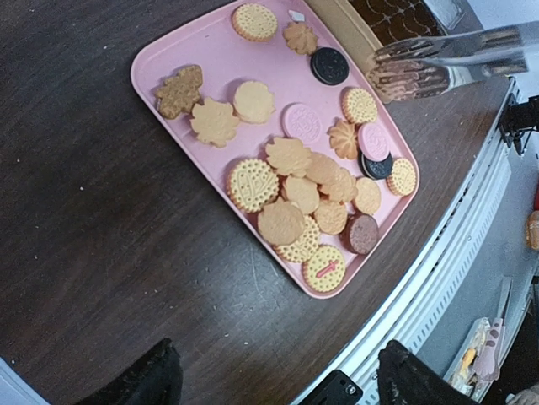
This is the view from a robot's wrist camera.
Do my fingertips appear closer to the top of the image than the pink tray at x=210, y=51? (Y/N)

N

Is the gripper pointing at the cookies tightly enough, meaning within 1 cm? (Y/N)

N

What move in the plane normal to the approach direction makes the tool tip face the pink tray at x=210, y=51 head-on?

left 6.7 cm, up 12.9 cm

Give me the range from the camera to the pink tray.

approx. 24.1 cm

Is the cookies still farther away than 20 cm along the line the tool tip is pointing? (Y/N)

N

